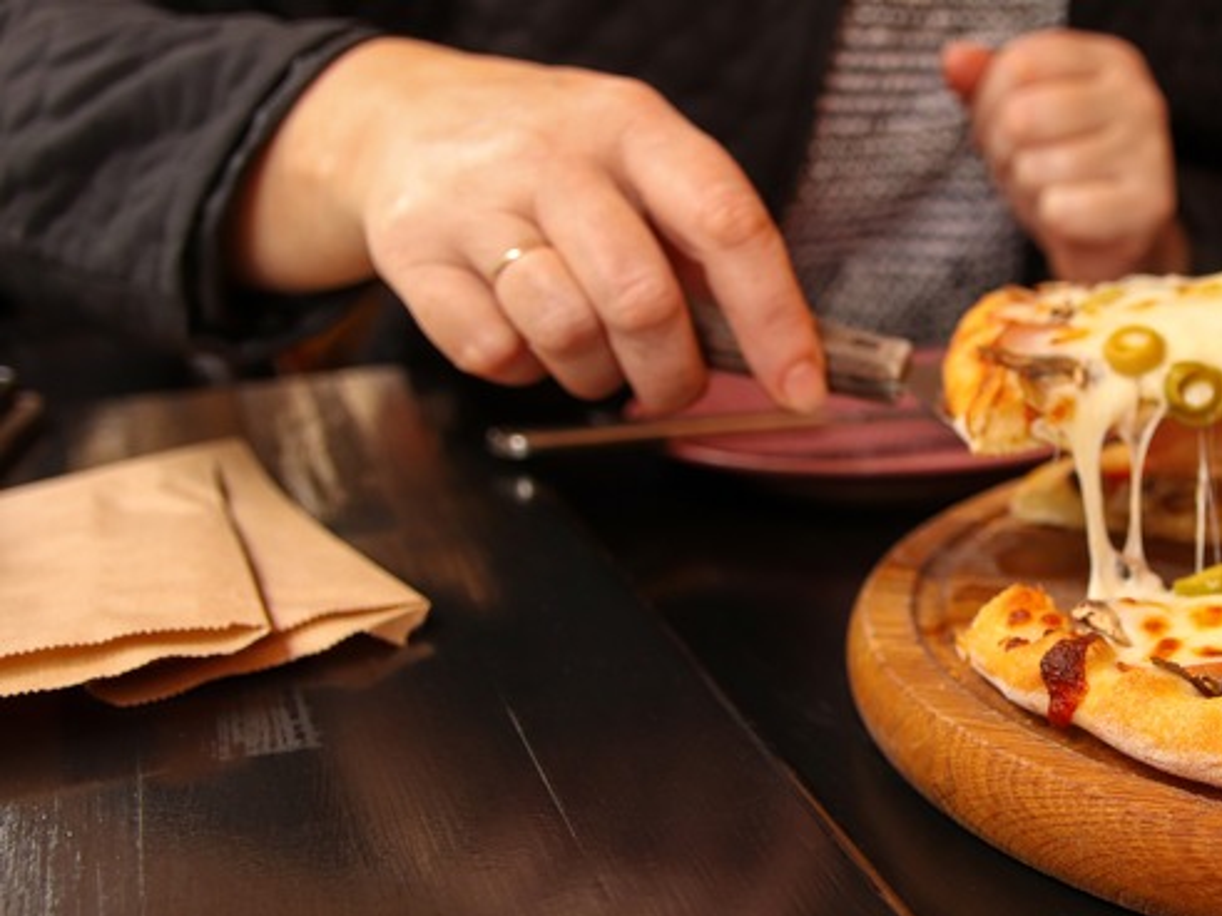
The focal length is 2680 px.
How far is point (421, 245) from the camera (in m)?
0.760
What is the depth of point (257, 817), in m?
0.630
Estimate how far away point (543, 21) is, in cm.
105.2
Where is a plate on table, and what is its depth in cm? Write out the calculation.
Location: (842, 444)
Opposite edges: (668, 444), (1041, 459)
Span in the image = √((1041 - 668)² + (459 - 444)²) = 373 px
Real span ≈ 12.0 cm
Depth = focal length · real span / span in the image = 2680 · 12.0 / 373 = 86.2 cm
